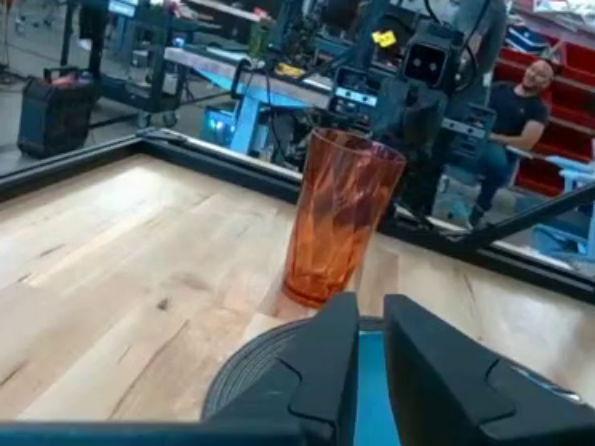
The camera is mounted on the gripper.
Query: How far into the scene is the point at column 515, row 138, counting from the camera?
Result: 3.26 m.
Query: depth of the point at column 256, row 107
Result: 2.72 m.
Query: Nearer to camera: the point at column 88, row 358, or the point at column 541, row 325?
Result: The point at column 88, row 358.
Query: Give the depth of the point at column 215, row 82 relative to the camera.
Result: 2.63 m.
